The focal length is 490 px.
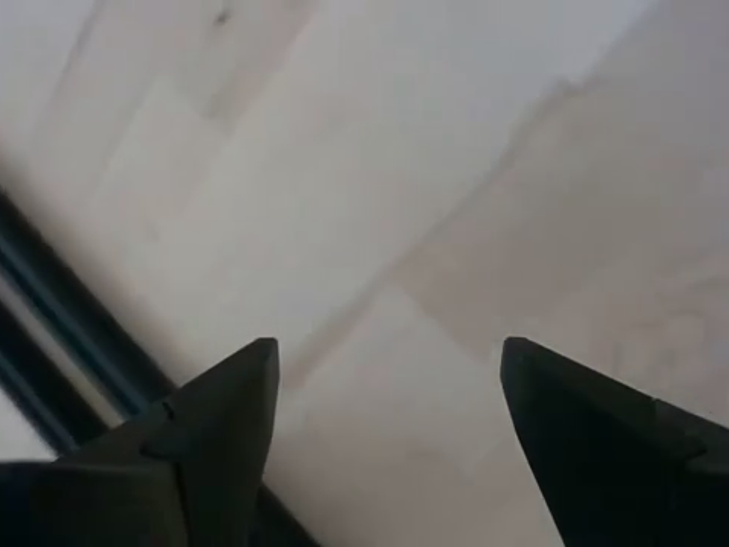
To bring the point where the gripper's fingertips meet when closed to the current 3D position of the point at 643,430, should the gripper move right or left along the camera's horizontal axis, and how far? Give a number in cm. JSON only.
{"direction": "right", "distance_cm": 3.0}

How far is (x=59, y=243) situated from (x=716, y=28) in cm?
28.8

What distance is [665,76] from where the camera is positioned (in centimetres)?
15.5

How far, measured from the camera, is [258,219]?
0.209m

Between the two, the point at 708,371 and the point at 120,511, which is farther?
the point at 708,371

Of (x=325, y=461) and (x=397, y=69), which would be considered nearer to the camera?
(x=397, y=69)

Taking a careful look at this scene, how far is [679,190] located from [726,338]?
50 millimetres

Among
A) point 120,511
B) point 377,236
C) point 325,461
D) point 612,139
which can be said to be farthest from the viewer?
point 325,461

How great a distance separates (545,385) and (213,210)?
6.68 inches

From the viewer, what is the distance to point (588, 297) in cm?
17.2

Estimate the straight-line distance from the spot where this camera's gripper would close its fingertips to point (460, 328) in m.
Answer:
0.085

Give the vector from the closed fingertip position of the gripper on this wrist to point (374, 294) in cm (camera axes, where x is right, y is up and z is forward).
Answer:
(-0.3, 1.2, 8.8)

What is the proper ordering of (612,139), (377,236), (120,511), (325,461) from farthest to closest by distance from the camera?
(325,461) > (377,236) > (612,139) > (120,511)

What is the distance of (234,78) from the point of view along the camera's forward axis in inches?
7.97

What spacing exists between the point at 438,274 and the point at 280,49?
0.356 ft

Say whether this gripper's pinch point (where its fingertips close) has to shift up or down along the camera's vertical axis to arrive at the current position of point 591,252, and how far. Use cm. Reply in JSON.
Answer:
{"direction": "up", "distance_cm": 2.7}

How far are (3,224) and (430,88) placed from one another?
0.220m

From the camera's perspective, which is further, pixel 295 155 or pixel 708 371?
pixel 295 155

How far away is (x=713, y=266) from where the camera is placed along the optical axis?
159mm

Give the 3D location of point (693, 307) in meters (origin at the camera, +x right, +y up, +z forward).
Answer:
(0.107, -0.011, 0.163)

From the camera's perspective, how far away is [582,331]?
17.5 cm

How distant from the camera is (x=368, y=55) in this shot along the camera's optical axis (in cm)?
18.3

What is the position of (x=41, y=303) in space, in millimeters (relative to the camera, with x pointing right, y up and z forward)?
(-157, -14, 233)

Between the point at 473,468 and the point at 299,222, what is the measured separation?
0.121 m

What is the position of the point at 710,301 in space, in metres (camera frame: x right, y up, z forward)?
(0.111, -0.009, 0.161)

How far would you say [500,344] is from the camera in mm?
185

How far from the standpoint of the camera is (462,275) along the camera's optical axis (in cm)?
18.5
